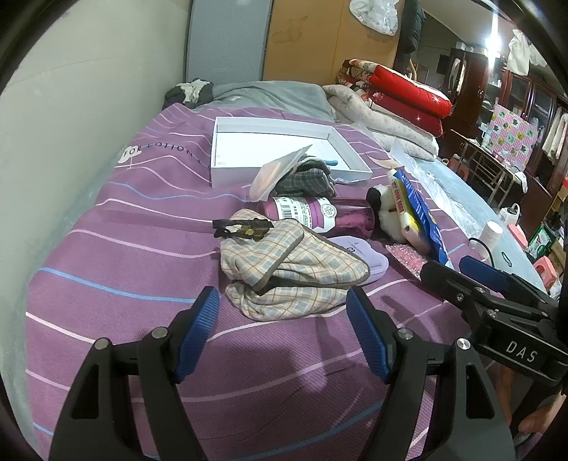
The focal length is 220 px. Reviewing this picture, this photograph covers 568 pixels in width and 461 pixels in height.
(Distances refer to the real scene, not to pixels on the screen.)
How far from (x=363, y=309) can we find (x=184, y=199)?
21.9 centimetres

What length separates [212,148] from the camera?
0.32m

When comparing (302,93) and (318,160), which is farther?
(302,93)

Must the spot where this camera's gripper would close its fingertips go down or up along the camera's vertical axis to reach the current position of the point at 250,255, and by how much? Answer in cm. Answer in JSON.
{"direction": "up", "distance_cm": 2.0}

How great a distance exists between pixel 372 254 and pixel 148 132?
0.44 m

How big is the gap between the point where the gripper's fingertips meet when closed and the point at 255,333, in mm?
35

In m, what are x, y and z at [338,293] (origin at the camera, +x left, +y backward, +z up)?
(-0.040, -0.149, -0.043)

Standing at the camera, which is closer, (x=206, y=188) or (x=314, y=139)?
(x=206, y=188)

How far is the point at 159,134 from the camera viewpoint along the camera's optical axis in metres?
0.35

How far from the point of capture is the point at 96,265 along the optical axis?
126 mm

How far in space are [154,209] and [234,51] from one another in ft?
3.83

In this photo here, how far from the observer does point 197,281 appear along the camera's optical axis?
0.17 m

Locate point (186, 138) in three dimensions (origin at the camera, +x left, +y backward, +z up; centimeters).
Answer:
(17.9, -35.5, 18.0)

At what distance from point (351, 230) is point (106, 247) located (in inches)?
9.86

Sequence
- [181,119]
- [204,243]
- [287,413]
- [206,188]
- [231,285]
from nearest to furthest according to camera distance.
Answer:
[287,413] → [231,285] → [204,243] → [206,188] → [181,119]

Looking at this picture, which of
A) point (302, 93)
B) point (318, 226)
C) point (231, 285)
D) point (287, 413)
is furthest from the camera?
point (302, 93)

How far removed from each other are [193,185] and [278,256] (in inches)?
8.03

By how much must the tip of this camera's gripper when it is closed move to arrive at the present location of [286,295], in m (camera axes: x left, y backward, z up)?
(-0.003, -0.009, -0.006)

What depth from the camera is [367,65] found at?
66.7 centimetres

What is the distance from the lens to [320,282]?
144mm

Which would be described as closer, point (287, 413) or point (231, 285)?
point (287, 413)

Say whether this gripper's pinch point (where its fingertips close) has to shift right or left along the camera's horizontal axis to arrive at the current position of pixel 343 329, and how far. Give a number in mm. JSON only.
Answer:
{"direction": "right", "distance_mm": 44}

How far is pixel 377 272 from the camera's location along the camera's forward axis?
0.575 feet

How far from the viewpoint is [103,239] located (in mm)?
144

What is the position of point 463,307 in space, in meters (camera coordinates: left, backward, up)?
(-0.105, -0.088, -0.043)

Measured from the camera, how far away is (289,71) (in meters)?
0.96

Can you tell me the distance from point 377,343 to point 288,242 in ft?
0.32
